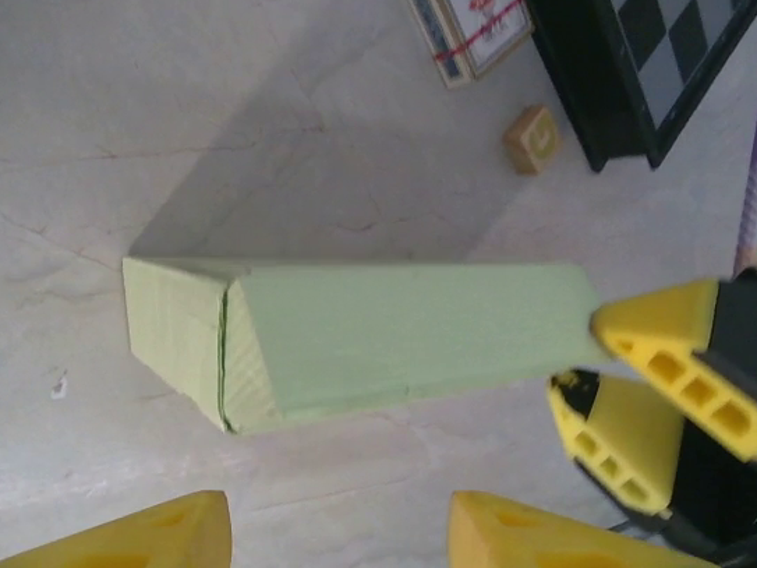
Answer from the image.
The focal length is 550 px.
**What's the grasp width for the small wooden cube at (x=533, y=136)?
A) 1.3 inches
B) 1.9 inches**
A

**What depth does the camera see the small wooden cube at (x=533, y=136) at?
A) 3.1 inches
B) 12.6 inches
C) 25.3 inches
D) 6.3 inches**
B

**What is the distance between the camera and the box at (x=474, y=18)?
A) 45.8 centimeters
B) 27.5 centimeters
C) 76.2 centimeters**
B

